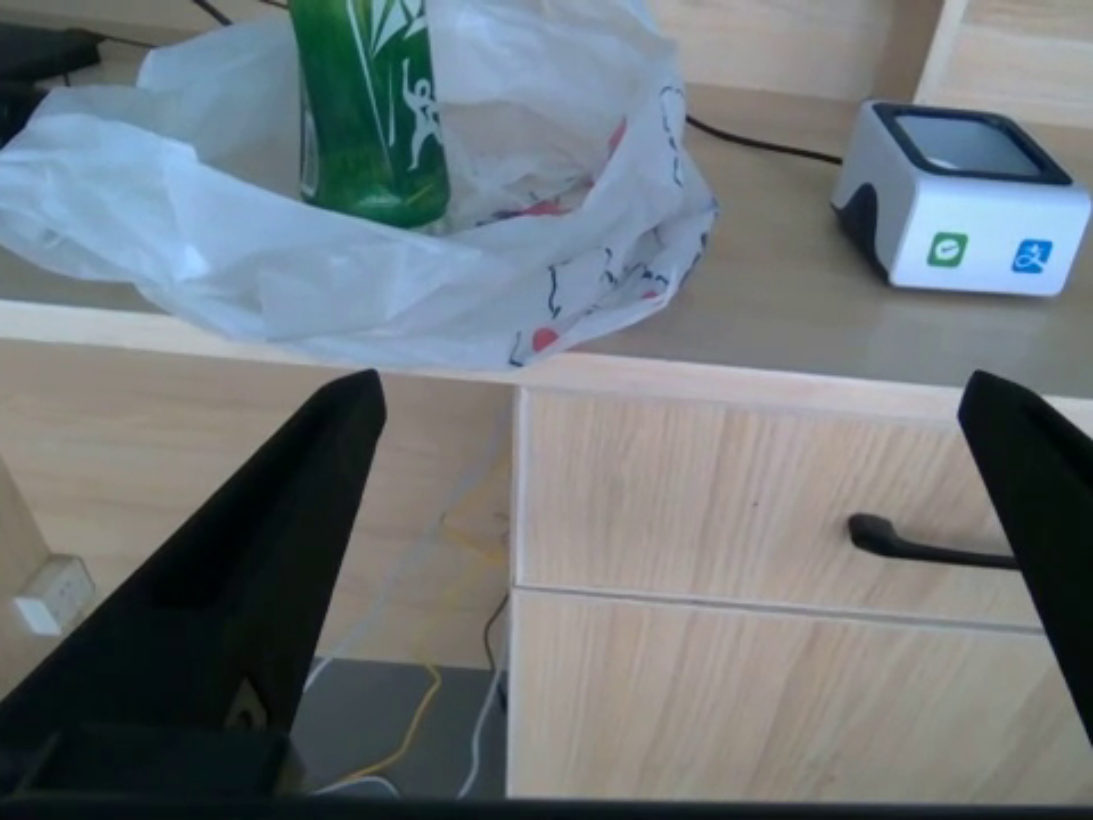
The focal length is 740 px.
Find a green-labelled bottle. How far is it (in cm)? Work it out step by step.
Pixel: (374, 115)
Edge pixels: (302, 119), (438, 110)
Size in the image = √((438 − 302)² + (119 − 110)²) = 136 px
Physical size ≈ 6.0 cm
Depth = focal length × physical size / size in the image = 740 × 6.0 / 136 = 32.6 cm
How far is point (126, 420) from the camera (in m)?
0.905
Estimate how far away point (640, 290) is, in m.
0.285
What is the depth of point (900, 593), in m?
0.408
